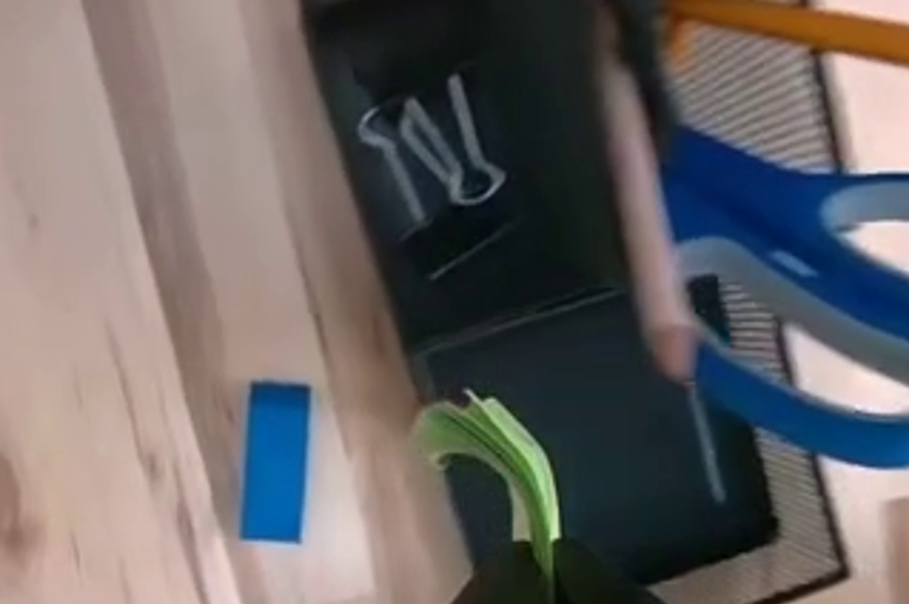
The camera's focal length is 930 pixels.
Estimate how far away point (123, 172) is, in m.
0.275
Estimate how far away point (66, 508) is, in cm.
28.8
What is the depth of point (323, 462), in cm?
29.8
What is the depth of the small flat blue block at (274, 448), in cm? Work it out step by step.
Physical span ~ 5.0 cm
Endpoints: (271, 538), (278, 382)
Span in the image = sqrt((278 - 271)**2 + (538 - 382)**2) = 156 px
Depth = focal length * physical span / span in the image = 930 * 5.0 / 156 = 29.8 cm
